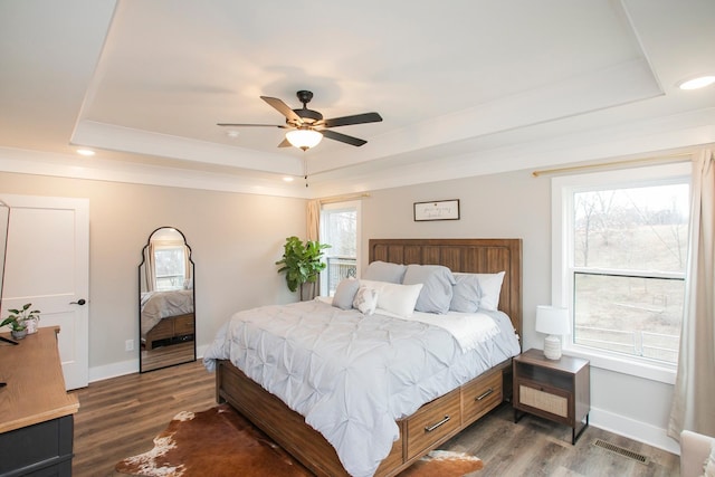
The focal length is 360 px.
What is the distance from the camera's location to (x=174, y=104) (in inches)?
118

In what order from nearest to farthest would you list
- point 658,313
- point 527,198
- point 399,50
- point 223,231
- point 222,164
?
point 399,50
point 658,313
point 527,198
point 222,164
point 223,231

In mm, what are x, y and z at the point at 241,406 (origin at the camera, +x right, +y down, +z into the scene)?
(-1006, 1458, 3152)

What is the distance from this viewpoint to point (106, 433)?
2973 mm

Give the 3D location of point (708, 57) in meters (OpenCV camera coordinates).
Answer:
(1.76, -0.91, 1.82)

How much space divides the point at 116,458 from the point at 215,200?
3220mm

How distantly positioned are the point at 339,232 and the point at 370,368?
12.4 feet

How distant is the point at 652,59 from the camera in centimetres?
187

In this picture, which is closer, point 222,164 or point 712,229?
point 712,229

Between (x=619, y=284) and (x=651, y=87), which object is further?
(x=619, y=284)

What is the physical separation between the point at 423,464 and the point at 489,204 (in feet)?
8.25

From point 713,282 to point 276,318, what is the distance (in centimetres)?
328

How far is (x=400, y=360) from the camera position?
2.32m

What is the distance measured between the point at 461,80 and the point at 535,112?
68 centimetres

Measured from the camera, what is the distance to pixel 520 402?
3.11m

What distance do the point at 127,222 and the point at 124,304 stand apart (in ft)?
3.21

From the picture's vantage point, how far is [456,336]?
9.20 feet

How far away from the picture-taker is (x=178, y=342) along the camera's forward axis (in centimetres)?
469

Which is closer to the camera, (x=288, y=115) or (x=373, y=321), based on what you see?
(x=288, y=115)

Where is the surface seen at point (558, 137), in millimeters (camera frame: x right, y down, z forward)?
(1807, -906, 3266)

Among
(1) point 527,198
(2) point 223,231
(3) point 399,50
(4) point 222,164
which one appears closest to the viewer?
(3) point 399,50

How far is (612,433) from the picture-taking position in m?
2.98

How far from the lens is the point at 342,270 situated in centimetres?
575
